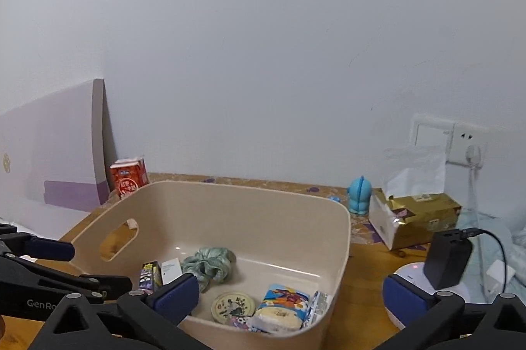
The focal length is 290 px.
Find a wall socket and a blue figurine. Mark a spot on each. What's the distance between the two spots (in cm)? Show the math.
Wall socket: at (467, 143), depth ~ 50.6 cm
Blue figurine: at (359, 195), depth ~ 50.5 cm
Offset in the image plane ~ 26.7 cm
Depth offset = 50.6 - 50.5 = 0.1 cm
Total distance = sqrt(offset in the image plane**2 + depth offset**2) = sqrt(26.7**2 + 0.1**2) = 26.7 cm
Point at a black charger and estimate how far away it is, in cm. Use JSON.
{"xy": [450, 259], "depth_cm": 28.9}
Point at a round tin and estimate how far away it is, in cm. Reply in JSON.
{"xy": [234, 305], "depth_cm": 31.7}
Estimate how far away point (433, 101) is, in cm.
49.0
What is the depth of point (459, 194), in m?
0.563
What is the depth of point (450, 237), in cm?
30.0
